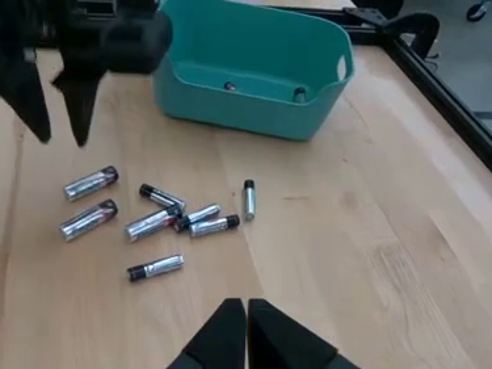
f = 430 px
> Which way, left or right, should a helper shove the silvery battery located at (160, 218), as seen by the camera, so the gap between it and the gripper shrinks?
Right.
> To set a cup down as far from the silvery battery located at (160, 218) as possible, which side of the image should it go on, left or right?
Right.
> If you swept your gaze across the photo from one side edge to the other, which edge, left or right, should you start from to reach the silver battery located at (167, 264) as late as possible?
Right.
